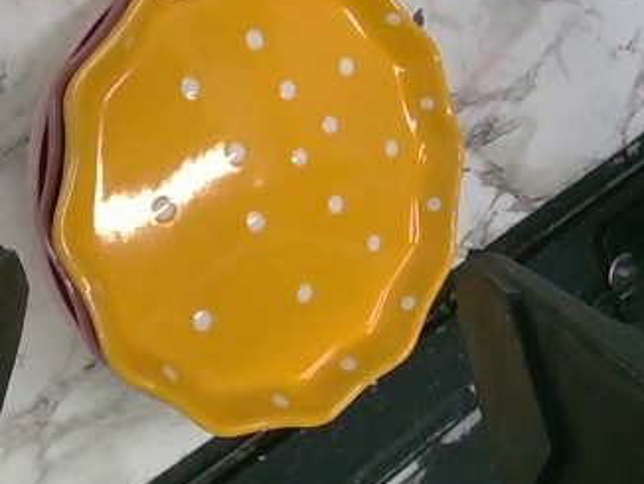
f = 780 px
i need the depth for the surface at (263, 147)
Roughly is fine. Answer: Depth: 12 inches.
Now determine: the surface at (471, 226) or the surface at (212, 330), which is farther from the camera? Answer: The surface at (471, 226) is farther.
Distance from camera: which is greater, the surface at (228, 155) or the surface at (372, 409)? Answer: The farther one is the surface at (372, 409).
Depth reading at the surface at (556, 238)? Roughly is fine. Answer: That's 20 inches.
Give the 3D distance separating the surface at (228, 155) and the surface at (301, 358). Roughly is fine. Answer: ~4 inches
At what distance from the camera does the surface at (301, 358) appear? Roughly is fine. Answer: The surface at (301, 358) sits about 13 inches away.
Q: distance between the surface at (372, 409) and the surface at (212, 330)? Roughly is fine. Answer: Estimated: 6 inches.
